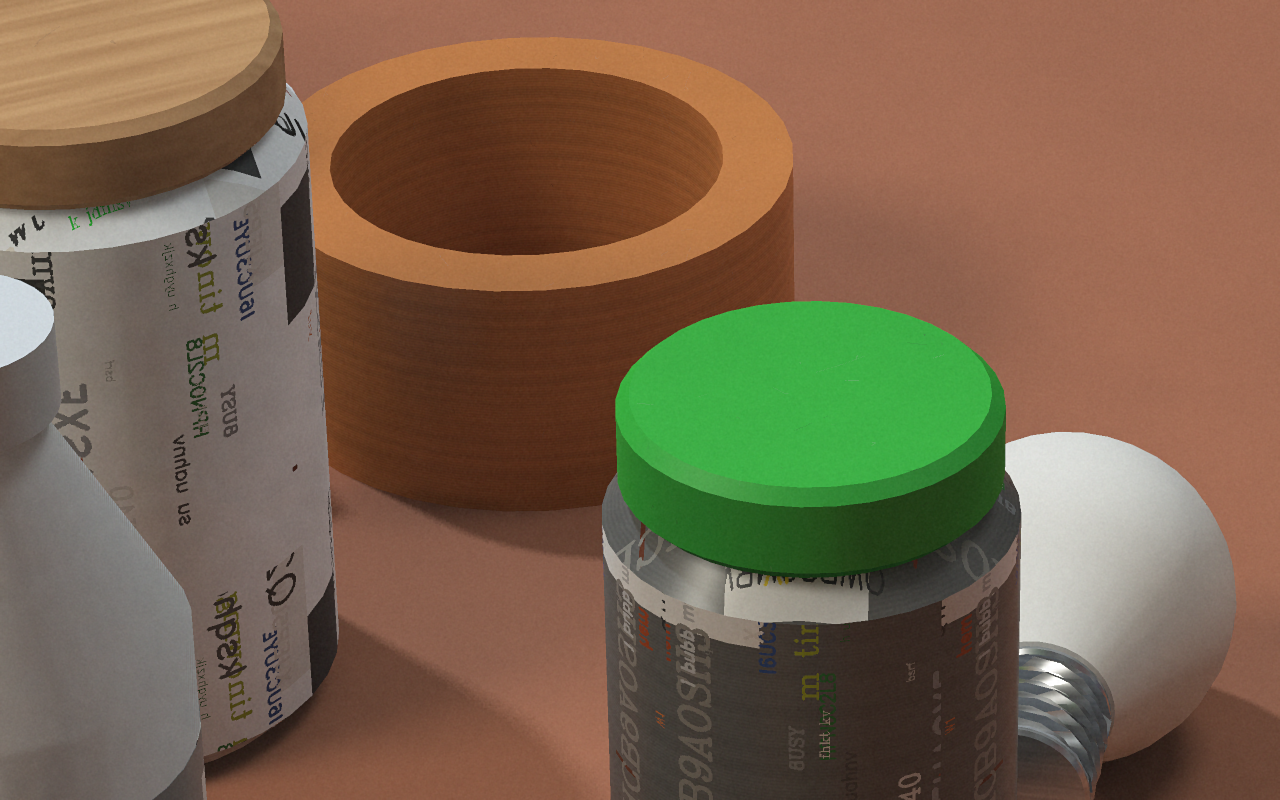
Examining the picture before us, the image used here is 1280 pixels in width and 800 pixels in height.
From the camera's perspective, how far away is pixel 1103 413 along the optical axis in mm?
1039

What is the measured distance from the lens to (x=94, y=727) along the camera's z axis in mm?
745

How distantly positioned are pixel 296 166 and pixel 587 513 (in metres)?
0.133

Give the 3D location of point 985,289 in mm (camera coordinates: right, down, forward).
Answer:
(70, -22, 1082)

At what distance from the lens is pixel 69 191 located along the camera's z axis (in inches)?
34.51

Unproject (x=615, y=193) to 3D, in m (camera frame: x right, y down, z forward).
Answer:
(-0.005, -0.041, 1.076)

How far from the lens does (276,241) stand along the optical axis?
90.2 centimetres

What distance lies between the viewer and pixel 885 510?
2.454ft

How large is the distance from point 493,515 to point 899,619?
0.871ft

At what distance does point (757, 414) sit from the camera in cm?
76.4

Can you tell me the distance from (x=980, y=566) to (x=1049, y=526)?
0.143 metres

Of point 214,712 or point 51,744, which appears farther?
point 214,712

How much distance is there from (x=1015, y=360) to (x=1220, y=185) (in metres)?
0.084

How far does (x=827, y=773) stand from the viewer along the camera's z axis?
0.766 metres

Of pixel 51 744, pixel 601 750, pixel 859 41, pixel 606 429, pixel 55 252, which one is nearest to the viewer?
pixel 51 744

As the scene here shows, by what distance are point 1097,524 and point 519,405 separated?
5.53 inches

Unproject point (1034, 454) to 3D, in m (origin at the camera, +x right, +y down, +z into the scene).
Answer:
(0.068, 0.009, 0.918)

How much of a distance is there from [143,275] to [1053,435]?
0.161m

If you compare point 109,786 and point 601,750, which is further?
point 601,750

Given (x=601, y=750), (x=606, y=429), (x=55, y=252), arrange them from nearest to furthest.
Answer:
(x=55, y=252), (x=601, y=750), (x=606, y=429)

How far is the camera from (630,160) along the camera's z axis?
1.070 m

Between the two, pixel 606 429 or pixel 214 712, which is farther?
pixel 606 429

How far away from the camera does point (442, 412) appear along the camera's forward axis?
1.005 m
